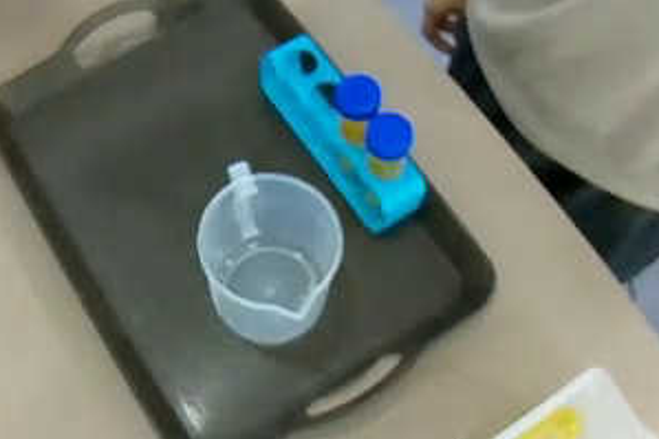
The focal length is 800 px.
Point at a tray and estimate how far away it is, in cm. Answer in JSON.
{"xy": [117, 133], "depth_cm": 68.9}
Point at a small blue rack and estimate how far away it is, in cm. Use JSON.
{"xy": [298, 71], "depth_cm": 64.2}
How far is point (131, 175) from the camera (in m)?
0.67
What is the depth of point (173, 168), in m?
0.67
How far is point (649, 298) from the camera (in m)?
1.52
